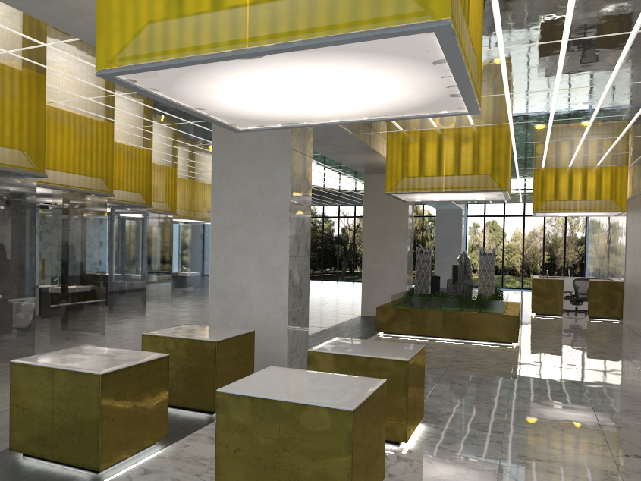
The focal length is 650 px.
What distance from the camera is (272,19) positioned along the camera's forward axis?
540 cm

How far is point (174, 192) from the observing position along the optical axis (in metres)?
27.3

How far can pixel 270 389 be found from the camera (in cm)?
631

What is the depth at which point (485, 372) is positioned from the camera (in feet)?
49.0

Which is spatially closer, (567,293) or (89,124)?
(89,124)

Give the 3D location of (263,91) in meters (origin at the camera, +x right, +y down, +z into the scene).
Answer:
(-0.58, -1.55, 6.88)

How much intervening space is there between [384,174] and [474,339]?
838cm

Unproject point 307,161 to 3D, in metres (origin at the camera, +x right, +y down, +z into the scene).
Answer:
(-0.27, -1.58, 13.35)

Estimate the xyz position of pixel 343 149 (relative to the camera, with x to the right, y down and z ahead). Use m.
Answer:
(0.59, -2.59, 19.44)

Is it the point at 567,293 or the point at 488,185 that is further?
the point at 567,293

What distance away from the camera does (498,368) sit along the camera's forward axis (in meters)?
15.5

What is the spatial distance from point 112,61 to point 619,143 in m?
20.1

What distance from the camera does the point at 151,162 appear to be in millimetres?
22317

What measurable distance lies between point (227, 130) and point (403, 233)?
13.9 metres

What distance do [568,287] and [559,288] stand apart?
3.45m

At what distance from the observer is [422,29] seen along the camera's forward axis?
5.11m

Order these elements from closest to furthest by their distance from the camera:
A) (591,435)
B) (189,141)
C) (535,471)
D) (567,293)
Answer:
(535,471)
(591,435)
(189,141)
(567,293)

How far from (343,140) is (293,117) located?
31.6ft

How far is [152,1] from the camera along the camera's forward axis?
18.7ft

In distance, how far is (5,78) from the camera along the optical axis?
36.2 ft

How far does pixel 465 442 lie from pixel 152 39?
21.8ft

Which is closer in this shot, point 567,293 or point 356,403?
point 356,403

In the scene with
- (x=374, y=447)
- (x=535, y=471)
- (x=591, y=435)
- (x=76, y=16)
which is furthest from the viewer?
(x=591, y=435)
